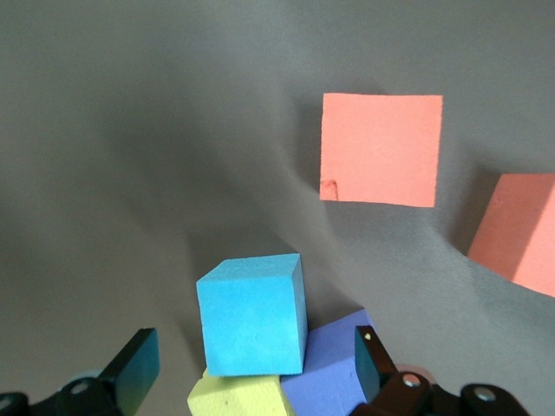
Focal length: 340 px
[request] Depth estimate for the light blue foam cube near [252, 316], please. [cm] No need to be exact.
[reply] About 20 cm
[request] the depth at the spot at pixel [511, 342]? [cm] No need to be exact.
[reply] About 23 cm
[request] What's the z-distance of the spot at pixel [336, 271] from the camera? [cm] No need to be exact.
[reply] About 25 cm
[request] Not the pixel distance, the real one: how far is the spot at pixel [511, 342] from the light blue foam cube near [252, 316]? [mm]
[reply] About 186 mm
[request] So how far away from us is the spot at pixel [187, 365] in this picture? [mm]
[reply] About 269 mm
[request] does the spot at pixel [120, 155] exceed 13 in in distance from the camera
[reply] Nope
